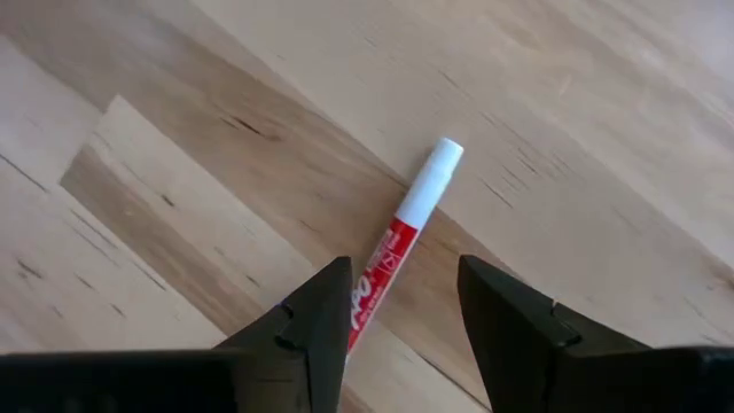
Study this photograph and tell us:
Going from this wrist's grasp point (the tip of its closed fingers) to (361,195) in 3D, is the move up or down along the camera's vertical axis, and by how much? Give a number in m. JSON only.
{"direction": "up", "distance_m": 0.023}

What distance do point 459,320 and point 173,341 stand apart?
0.359 feet

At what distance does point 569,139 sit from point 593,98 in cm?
1.5

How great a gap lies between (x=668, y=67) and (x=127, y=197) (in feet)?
0.632

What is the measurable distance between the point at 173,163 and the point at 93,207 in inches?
1.55

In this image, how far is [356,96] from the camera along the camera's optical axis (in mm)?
128

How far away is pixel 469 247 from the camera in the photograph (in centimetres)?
12.6

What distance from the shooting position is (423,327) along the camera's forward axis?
130 mm

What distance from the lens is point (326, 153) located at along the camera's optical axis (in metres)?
0.131

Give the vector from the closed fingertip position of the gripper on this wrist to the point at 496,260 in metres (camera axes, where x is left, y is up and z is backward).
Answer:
(-0.031, 0.001, -0.016)

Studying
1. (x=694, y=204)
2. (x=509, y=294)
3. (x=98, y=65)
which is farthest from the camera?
(x=98, y=65)

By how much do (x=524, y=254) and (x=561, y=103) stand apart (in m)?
0.050

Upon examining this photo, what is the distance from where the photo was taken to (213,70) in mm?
135

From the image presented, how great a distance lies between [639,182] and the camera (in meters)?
0.117

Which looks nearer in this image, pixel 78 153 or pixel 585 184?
pixel 585 184

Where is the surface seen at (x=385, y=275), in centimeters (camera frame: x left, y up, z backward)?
(-0.4, -2.2, -12.3)

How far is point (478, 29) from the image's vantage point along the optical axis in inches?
4.77

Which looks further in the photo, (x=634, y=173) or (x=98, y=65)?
(x=98, y=65)

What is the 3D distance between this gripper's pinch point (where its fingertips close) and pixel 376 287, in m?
0.019

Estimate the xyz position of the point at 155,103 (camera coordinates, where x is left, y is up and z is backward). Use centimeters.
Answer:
(8.2, 3.9, -13.9)

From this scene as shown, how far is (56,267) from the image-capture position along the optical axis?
0.489ft

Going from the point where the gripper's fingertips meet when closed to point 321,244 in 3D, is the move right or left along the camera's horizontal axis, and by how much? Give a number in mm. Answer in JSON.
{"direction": "left", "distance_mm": 29}

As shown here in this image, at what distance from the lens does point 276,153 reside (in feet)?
0.437

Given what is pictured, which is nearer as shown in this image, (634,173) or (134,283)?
(634,173)

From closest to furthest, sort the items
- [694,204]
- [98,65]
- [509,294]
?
[509,294]
[694,204]
[98,65]

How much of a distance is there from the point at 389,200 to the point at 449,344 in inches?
2.14

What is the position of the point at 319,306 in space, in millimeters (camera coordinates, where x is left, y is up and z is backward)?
(10, -19, -73)
